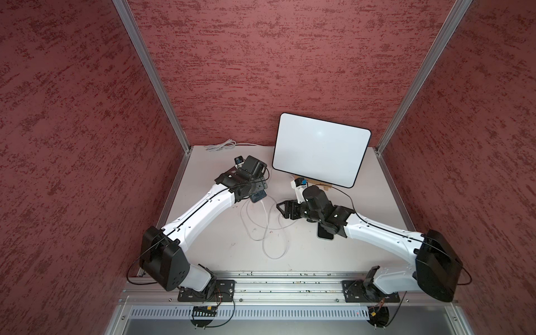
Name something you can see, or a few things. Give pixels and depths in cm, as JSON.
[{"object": "white board black frame", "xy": [325, 151], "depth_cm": 91.8}, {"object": "perforated cable tray", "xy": [175, 313], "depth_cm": 70.9}, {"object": "white power strip cord", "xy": [229, 142], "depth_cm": 122.0}]
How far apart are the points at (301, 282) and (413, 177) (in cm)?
72.0
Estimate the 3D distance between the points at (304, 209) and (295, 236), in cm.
25.8
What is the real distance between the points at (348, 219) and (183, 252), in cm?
43.2
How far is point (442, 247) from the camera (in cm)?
43.9
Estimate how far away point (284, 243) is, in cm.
87.2
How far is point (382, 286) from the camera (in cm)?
61.5
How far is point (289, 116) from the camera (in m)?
0.953
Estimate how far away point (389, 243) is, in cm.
48.3
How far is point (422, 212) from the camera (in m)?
0.915
